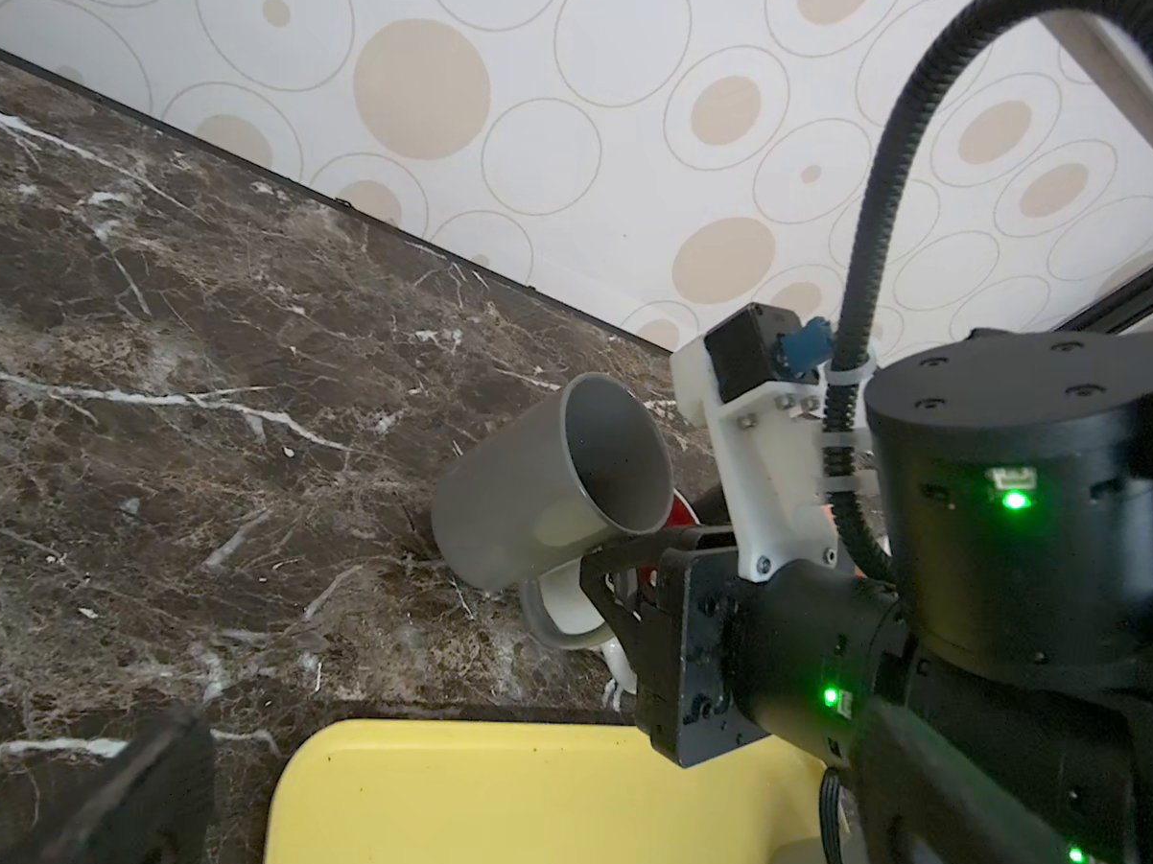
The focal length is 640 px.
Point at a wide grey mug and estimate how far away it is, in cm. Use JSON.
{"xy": [559, 485], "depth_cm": 29.1}
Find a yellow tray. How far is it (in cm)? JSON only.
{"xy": [451, 837], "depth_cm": 30.5}
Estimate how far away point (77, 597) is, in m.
0.280
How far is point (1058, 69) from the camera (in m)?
0.532
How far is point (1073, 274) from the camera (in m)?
0.705
